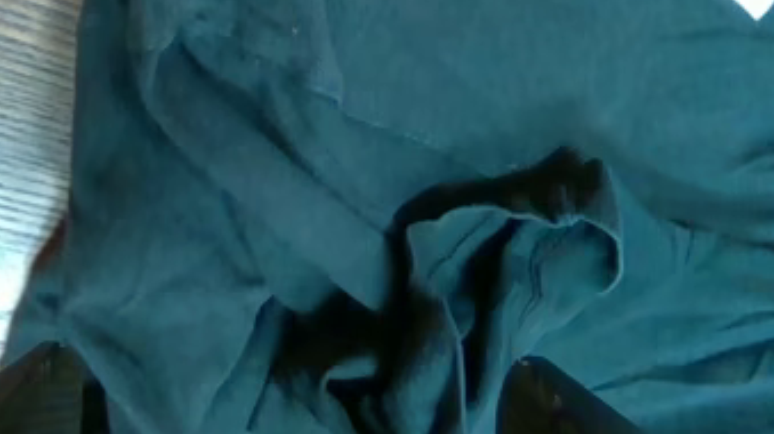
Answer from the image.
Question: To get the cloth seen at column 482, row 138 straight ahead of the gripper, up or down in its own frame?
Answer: down

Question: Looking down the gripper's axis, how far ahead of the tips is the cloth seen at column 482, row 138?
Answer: 15.4 centimeters

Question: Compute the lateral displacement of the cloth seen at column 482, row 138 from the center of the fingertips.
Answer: 6.4 centimeters to the right

